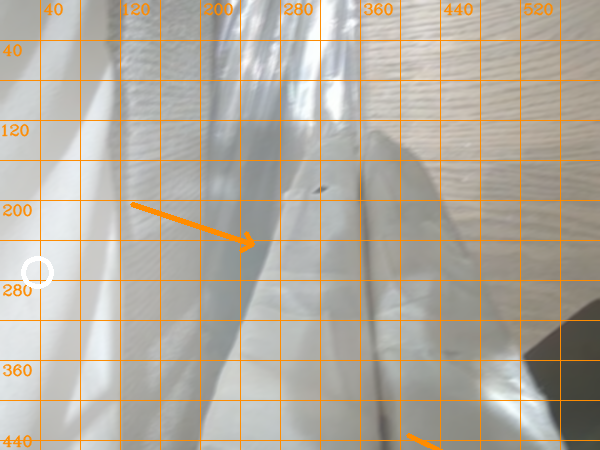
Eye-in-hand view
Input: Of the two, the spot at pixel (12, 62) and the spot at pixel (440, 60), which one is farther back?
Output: spot at pixel (440, 60)
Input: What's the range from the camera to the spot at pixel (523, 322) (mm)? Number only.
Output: 623
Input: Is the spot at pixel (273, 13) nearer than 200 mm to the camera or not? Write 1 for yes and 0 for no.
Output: 0
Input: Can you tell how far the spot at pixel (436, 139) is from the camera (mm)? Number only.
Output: 589
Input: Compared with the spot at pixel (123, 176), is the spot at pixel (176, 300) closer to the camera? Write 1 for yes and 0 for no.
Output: 0
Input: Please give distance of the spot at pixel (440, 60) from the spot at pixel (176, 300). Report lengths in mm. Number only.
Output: 307
